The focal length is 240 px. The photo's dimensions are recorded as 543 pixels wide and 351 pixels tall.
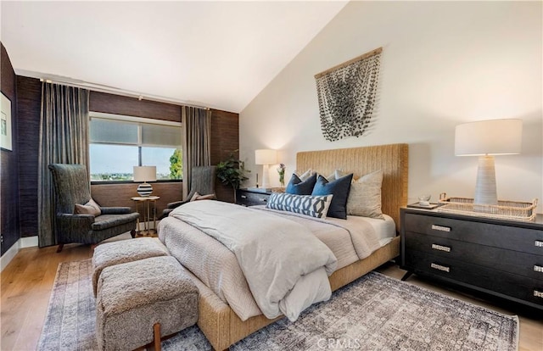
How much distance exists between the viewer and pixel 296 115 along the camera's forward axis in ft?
13.4

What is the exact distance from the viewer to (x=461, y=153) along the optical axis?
2.03 m

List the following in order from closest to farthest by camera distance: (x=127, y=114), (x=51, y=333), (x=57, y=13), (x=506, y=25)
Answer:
(x=51, y=333)
(x=506, y=25)
(x=57, y=13)
(x=127, y=114)

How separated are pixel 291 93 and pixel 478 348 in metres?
3.79

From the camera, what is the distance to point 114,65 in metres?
3.40

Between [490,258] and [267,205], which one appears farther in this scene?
[267,205]

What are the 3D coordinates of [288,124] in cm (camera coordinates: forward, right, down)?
(424, 31, -92)

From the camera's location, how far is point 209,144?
5.05 meters

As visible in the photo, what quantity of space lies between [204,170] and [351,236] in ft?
10.7

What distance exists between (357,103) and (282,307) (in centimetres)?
270

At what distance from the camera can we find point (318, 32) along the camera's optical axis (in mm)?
3652

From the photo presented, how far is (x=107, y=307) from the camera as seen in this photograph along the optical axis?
1224mm

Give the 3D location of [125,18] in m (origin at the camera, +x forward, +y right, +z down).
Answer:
(2.73, -1.68, -1.81)

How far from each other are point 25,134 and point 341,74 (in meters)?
4.59

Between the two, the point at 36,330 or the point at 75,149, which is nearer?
the point at 36,330

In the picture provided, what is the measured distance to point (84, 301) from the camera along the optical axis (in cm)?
201

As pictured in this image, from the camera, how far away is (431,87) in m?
2.57

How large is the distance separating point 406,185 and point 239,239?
2.21 m

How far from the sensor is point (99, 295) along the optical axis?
4.41ft

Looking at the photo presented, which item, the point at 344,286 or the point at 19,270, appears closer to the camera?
the point at 344,286

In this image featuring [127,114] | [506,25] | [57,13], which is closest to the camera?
[506,25]

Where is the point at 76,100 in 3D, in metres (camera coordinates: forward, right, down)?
(3.71, -3.04, -1.17)

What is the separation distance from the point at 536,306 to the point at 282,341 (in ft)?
5.83
